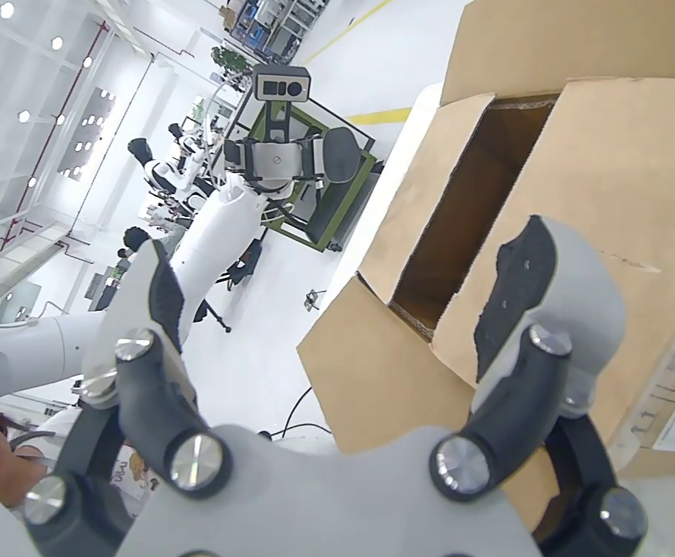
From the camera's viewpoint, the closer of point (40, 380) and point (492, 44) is point (492, 44).
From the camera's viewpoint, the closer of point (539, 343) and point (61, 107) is point (539, 343).
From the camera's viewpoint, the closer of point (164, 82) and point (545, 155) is point (545, 155).
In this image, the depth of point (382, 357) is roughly 0.343 metres.
